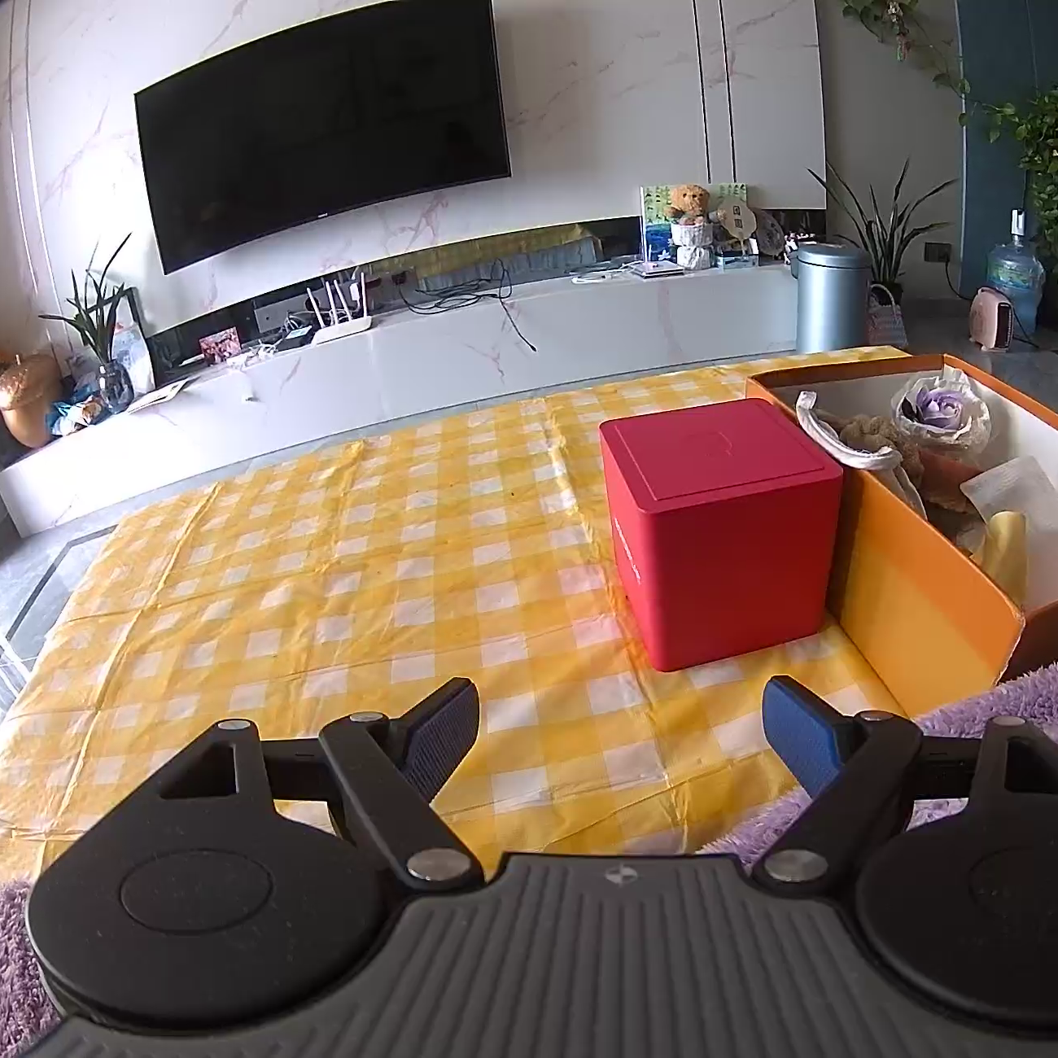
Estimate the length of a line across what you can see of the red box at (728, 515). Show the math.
Actual span: about 16.1 cm
Endpoints: (711, 405), (749, 651)
Span in the image = sqrt((749 - 711)^2 + (651 - 405)^2) = 249 px
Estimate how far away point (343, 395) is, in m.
1.726
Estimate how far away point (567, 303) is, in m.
1.770
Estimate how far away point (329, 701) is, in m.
0.368
